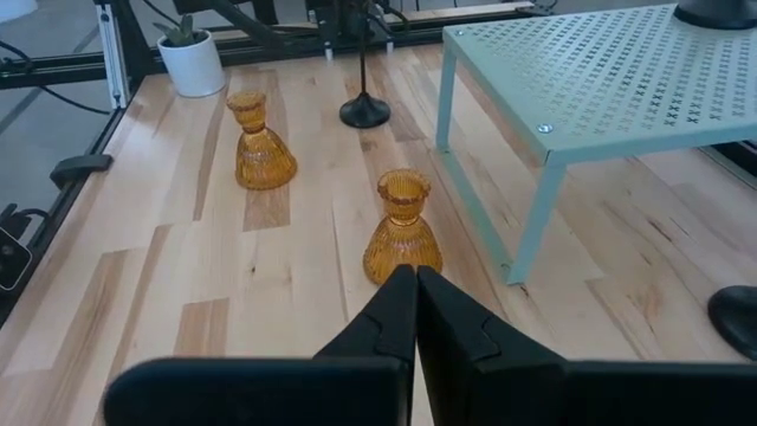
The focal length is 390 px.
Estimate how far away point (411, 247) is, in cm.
30.6
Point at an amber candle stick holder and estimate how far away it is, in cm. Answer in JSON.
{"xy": [266, 163], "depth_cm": 41.1}
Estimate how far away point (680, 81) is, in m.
0.278
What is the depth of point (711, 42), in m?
0.323
